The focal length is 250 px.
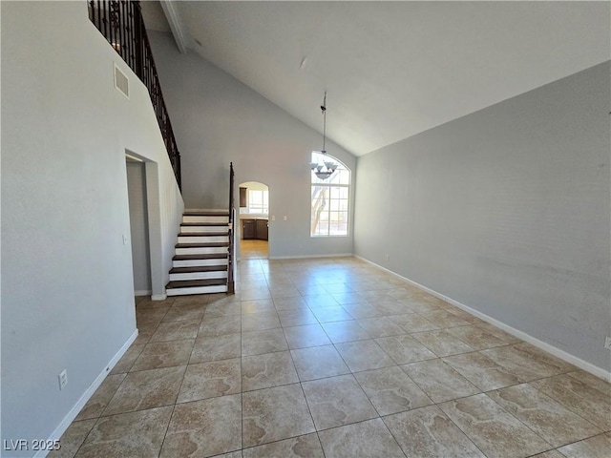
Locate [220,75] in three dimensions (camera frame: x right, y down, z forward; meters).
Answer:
(-2.16, -3.88, 6.34)

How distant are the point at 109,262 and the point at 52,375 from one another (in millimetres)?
968

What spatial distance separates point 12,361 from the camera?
4.33 ft

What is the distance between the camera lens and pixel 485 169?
3.34 metres

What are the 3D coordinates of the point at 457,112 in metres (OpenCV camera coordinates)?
(2.18, -1.68, 3.59)

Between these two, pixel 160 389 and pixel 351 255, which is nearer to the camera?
pixel 160 389

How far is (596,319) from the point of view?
2.33 m

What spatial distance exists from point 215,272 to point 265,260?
95.1 inches

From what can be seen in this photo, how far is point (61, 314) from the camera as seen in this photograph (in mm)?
1697

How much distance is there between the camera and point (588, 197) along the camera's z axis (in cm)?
234

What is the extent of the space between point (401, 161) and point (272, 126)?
349 centimetres

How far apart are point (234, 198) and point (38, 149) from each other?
4940 mm

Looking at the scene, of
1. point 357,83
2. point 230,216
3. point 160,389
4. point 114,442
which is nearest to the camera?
point 114,442

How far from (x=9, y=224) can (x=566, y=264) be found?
4.37 meters

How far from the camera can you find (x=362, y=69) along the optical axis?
141 inches

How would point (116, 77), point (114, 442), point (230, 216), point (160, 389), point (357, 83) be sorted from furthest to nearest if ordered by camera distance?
point (230, 216)
point (357, 83)
point (116, 77)
point (160, 389)
point (114, 442)

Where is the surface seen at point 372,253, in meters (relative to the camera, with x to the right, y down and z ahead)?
(1.71, 0.62, 6.34)

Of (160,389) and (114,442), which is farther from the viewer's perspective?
(160,389)

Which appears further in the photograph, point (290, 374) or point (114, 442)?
point (290, 374)

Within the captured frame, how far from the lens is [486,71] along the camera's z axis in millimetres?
2768

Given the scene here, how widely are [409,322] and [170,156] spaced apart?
5.29 metres

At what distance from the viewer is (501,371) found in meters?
2.38

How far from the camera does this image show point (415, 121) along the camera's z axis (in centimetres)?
426
